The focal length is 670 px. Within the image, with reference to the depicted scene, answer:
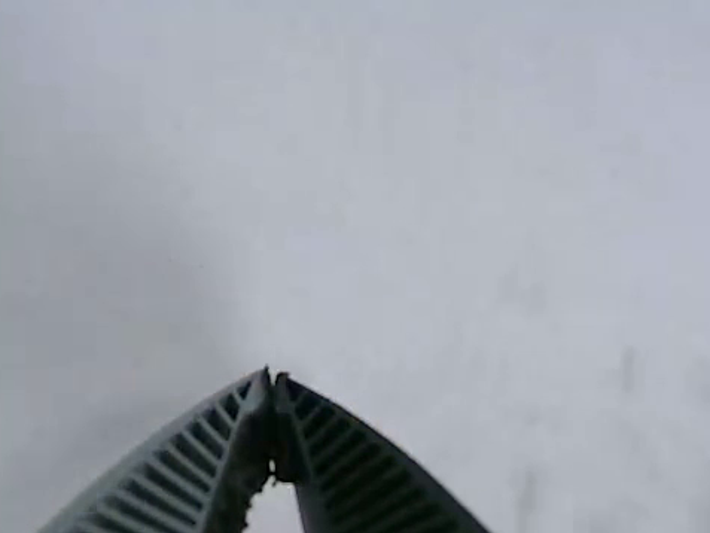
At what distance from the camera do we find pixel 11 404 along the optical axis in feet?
0.42

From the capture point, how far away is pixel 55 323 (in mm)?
129

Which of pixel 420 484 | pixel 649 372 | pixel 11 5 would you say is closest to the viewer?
pixel 420 484

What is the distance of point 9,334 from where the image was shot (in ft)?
0.42

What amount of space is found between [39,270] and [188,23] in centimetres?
5.6

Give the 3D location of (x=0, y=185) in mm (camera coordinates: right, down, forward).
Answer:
(-68, -16, 126)

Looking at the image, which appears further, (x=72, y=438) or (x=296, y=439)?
(x=72, y=438)

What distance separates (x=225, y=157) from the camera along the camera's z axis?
0.436 ft

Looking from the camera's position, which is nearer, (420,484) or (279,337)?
(420,484)

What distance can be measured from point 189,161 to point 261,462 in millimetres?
60

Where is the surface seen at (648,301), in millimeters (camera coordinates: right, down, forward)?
(63, 8, 149)

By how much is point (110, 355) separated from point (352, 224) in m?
0.06

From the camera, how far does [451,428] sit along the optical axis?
0.14 meters

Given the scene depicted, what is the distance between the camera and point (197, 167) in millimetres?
132

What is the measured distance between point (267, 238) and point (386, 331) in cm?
3.1

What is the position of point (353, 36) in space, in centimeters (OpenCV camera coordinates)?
(0.0, -4.6, 13.6)

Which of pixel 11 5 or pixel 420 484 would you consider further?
pixel 11 5

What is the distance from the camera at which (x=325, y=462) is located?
0.10 metres

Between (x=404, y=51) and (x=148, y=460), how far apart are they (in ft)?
0.30

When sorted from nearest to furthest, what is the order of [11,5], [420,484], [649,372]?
[420,484] → [11,5] → [649,372]

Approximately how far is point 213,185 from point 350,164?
0.03 m

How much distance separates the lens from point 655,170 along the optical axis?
14.8cm

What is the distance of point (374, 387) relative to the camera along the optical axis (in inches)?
5.50
